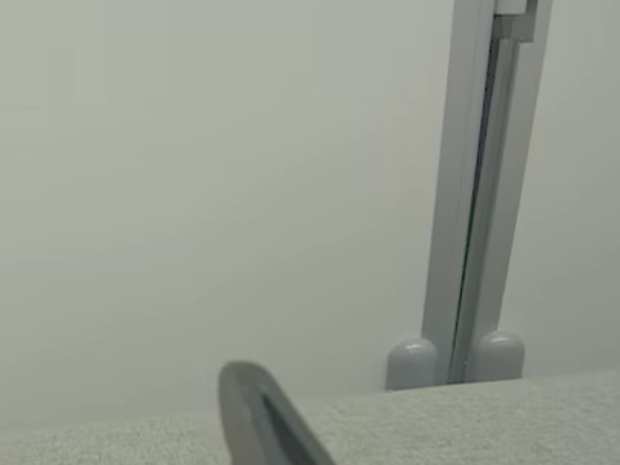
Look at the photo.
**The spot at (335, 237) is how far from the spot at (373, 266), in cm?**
Roughly 4 centimetres in a straight line.

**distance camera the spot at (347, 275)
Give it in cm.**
I'd say 63 centimetres.

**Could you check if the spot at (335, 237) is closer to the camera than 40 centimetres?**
no

